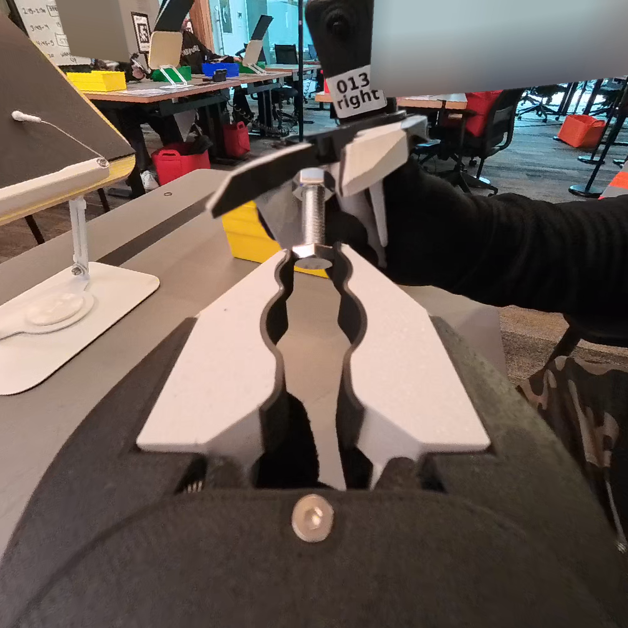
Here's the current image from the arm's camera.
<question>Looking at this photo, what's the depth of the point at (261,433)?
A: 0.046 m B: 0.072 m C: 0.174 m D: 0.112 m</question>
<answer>B: 0.072 m</answer>
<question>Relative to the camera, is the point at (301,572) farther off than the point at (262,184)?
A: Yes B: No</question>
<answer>B: No</answer>
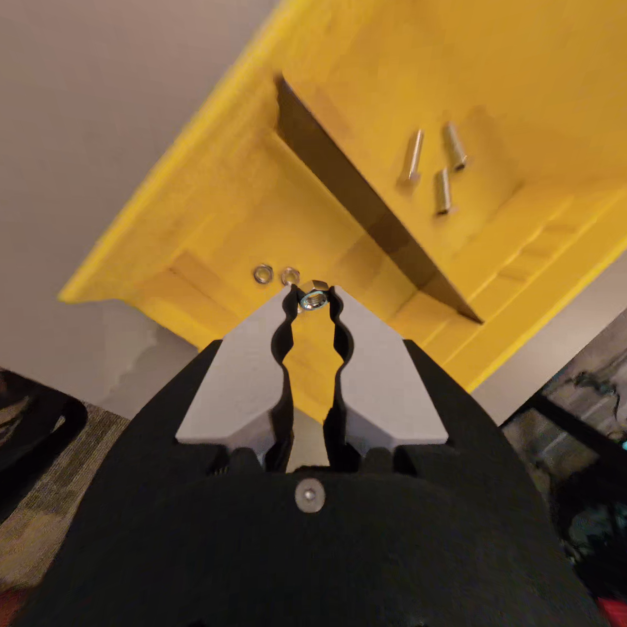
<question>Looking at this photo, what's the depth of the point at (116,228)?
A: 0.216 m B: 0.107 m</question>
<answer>B: 0.107 m</answer>
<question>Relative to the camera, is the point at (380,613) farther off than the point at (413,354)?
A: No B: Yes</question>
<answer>A: No</answer>
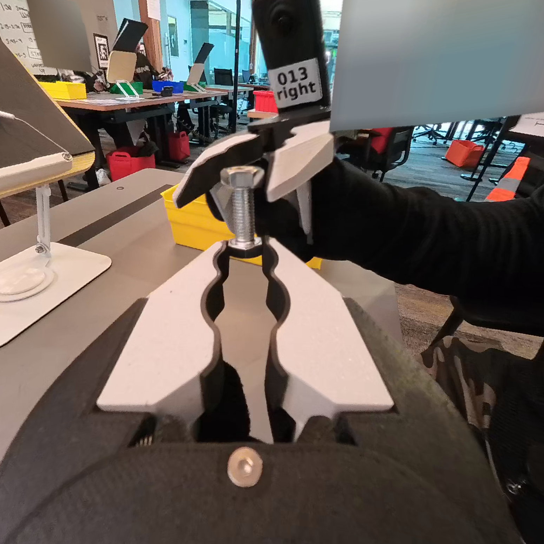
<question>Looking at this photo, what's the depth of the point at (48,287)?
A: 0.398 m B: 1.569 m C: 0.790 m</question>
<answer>A: 0.398 m</answer>
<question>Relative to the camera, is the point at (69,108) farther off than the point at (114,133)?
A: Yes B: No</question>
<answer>B: No</answer>
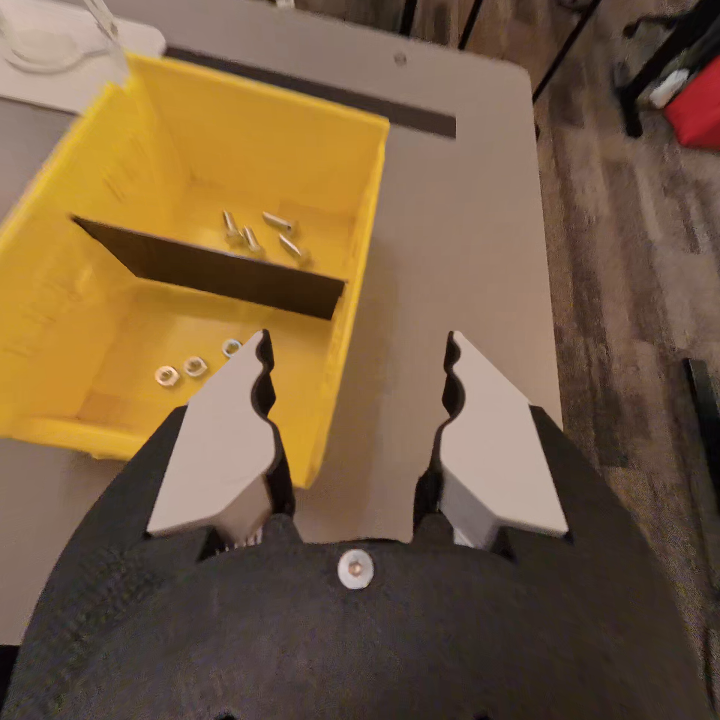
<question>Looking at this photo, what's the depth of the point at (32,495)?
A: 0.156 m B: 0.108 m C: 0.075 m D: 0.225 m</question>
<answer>D: 0.225 m</answer>
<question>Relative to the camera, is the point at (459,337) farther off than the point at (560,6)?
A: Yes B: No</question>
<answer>B: No</answer>
